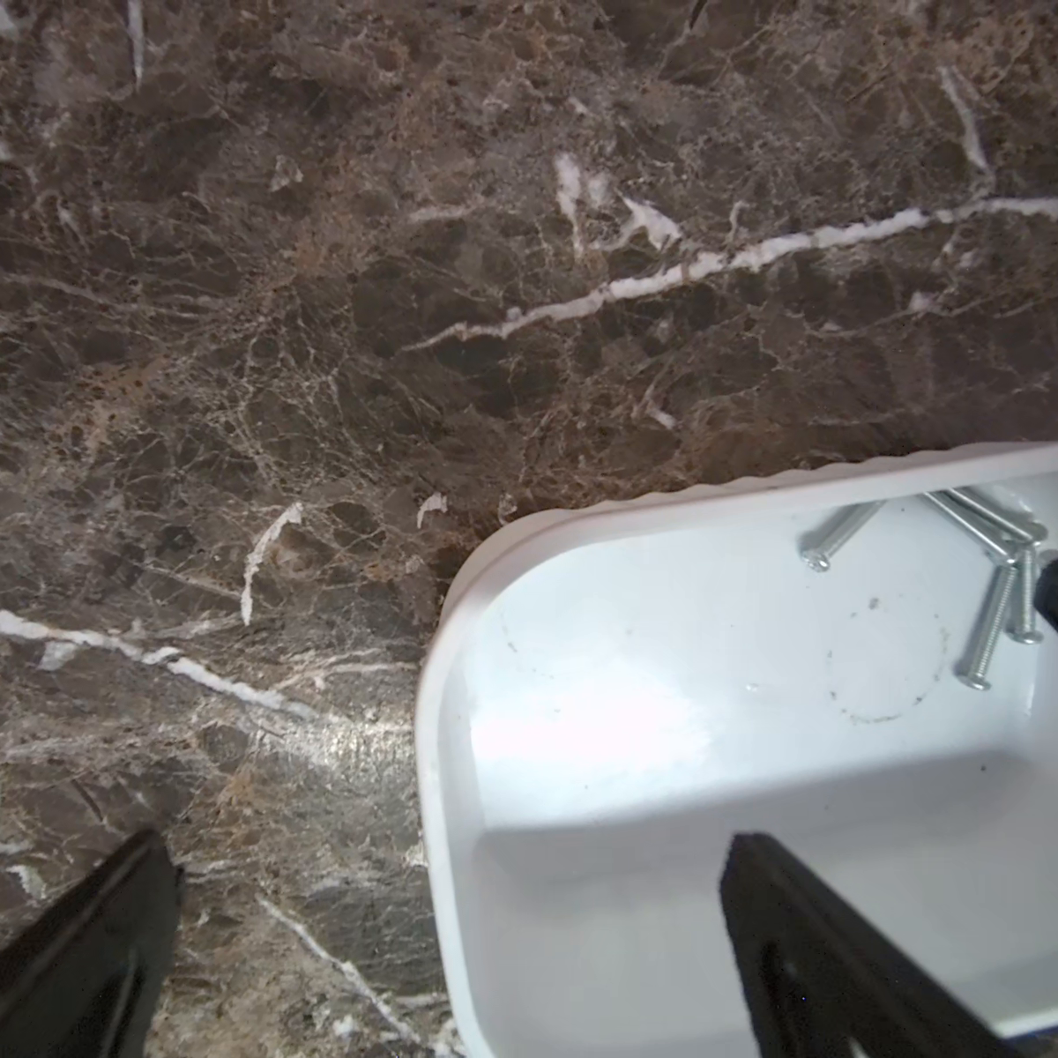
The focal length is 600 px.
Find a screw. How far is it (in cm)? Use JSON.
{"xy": [973, 670], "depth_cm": 22.3}
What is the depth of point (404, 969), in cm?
22.6
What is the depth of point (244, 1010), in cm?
22.2
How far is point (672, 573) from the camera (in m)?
0.204
